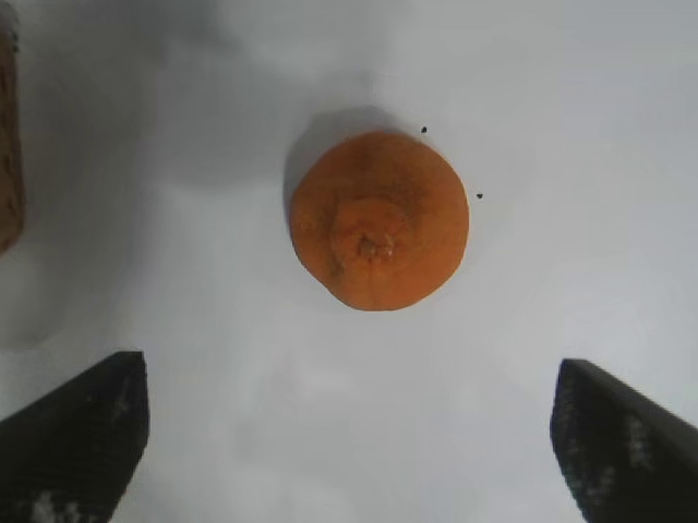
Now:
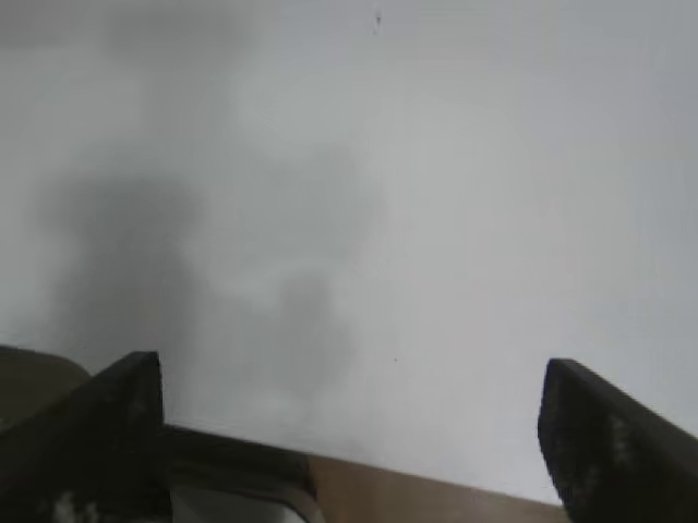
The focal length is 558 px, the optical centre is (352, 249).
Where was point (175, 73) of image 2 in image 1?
[176, 406]
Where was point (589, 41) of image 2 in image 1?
[649, 337]
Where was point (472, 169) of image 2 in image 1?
[512, 493]
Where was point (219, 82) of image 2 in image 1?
[225, 412]
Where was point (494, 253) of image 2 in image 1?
out of view
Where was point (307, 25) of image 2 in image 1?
[308, 340]
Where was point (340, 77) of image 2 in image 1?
[354, 399]
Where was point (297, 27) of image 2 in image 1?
[297, 344]
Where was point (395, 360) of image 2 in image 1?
out of view
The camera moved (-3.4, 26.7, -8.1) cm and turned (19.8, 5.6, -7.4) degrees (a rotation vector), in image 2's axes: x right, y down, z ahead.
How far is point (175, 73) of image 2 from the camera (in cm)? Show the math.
Match in image 1: (176, 406)
Lens distortion: small
Without the rotation = (176, 406) rotated by (-19.8, -5.6, 7.4) degrees = (38, 624)
Parallax in y = 624 − 73 = 551 px
Pixels from centre = 624 − 249 = 375 px
Depth = (focal length × move down − pixels from centre × move ahead) ÷ parallax = (558 × 26.7 − 375 × (-8.1)) ÷ 551 = (14898.6 − (-3037.5)) ÷ 551 = 17936.1 ÷ 551 = 32.6 cm
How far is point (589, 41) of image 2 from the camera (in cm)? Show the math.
Match in image 1: (649, 337)
Lens distortion: small
Without the rotation = (649, 337) rotated by (-19.8, -5.6, 7.4) degrees = (589, 585)
Parallax in y = 585 − 41 = 544 px
Pixels from centre = 585 − 249 = 336 px
Depth = (focal length × move down − pixels from centre × move ahead) ÷ parallax = (558 × 26.7 − 336 × (-8.1)) ÷ 544 = (14898.6 − (-2721.6)) ÷ 544 = 17620.2 ÷ 544 = 32.4 cm
